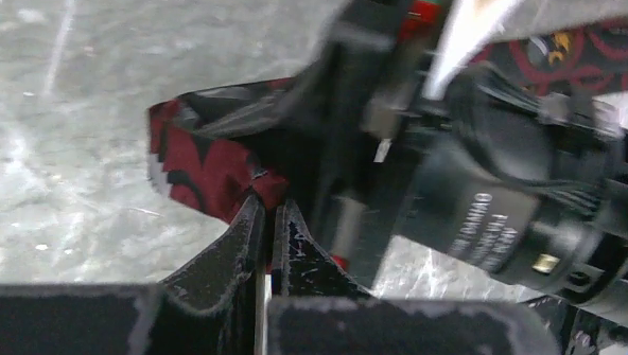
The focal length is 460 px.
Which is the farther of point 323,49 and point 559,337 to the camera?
point 559,337

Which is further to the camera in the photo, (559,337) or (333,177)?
(559,337)

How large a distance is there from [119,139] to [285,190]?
9.1cm

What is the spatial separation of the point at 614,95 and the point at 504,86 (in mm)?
312

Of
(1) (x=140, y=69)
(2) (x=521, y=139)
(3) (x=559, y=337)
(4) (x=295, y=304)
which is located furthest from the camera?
(3) (x=559, y=337)

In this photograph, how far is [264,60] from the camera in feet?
0.724

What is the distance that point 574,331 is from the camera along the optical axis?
1.474ft

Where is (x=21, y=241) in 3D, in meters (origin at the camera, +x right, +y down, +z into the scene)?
(-0.127, 0.028, 0.193)

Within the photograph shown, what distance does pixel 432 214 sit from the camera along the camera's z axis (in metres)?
0.134

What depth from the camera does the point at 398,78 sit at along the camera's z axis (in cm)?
10.9

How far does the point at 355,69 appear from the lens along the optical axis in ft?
0.375

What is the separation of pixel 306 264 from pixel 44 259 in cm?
16.3

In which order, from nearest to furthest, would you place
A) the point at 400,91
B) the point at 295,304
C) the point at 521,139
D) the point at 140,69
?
1. the point at 295,304
2. the point at 400,91
3. the point at 521,139
4. the point at 140,69

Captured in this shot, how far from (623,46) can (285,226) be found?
33.9cm

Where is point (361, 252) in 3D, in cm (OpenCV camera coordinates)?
(1.5, 2.3, 14.6)

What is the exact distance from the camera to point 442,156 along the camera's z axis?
124 mm

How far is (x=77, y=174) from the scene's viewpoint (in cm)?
19.5

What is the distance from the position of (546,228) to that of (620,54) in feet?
0.920

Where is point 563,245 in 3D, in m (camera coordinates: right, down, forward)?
(0.069, 0.019, 0.130)

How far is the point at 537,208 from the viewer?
128mm

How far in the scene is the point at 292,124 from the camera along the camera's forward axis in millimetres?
142

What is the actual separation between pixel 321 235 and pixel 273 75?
10.3 cm

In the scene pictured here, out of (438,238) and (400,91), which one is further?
(438,238)
